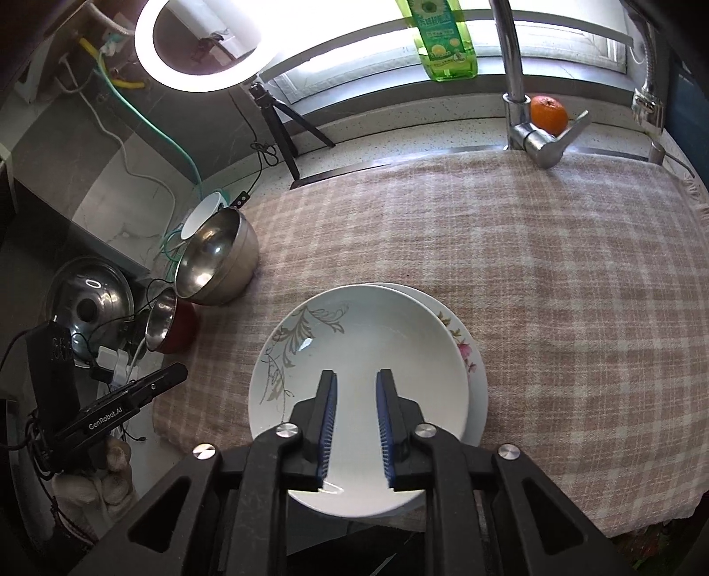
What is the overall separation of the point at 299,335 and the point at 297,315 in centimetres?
1.9

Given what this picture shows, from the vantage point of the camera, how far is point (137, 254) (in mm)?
518

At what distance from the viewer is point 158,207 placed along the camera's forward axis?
0.559 metres

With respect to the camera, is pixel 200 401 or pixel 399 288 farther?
pixel 200 401

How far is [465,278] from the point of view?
240mm

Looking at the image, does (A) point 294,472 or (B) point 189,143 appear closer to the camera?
(A) point 294,472

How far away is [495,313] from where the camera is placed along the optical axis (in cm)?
21.8

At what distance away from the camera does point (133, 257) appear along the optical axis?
508 millimetres

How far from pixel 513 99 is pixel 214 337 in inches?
20.12

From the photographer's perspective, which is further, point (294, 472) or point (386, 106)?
point (386, 106)

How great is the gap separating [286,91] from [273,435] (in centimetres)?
68.4

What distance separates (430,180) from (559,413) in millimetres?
290

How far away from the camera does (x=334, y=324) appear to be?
0.242m

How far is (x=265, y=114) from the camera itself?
371 millimetres

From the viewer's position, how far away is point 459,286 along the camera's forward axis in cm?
24.0

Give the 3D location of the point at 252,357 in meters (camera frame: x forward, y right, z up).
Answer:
(0.314, -0.126, -0.062)

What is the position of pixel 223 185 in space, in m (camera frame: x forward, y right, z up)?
(0.641, -0.366, 0.335)

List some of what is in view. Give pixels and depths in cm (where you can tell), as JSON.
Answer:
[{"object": "pink-flowered plate", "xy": [465, 355]}, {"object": "pot lid", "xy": [89, 301]}, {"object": "checked cloth", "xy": [554, 275], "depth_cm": 20.4}, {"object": "faucet", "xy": [532, 138], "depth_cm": 22.2}]
